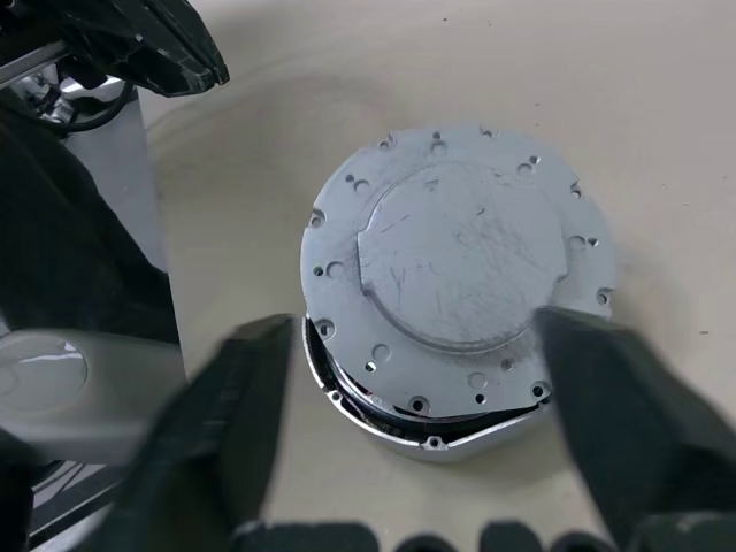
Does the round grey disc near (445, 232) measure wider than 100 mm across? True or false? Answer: False.
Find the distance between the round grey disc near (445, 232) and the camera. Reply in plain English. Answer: From where the picture was taken, the round grey disc near (445, 232) is about 116 mm away.
